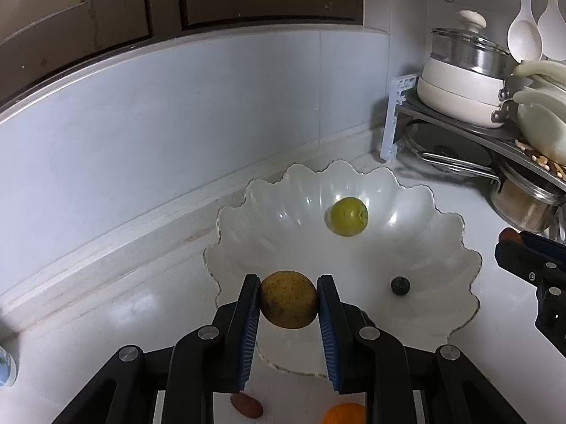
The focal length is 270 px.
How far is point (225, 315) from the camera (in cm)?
8.7
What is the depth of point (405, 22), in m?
0.41
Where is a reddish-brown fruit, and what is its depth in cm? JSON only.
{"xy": [246, 405], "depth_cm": 18.6}
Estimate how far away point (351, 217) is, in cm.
31.8
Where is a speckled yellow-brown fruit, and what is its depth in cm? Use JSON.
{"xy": [288, 299], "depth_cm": 10.4}
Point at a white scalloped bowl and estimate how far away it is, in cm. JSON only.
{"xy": [445, 267], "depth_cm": 26.2}
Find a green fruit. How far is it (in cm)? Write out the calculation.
Location: (347, 215)
Edge pixels: (328, 227), (367, 208)
Size in the image = √((367 - 328)² + (227 - 208)²) = 43 px
Physical size ≈ 5.5 cm
Depth = focal length · physical size / size in the image = 270 · 5.5 / 43 = 34.5 cm
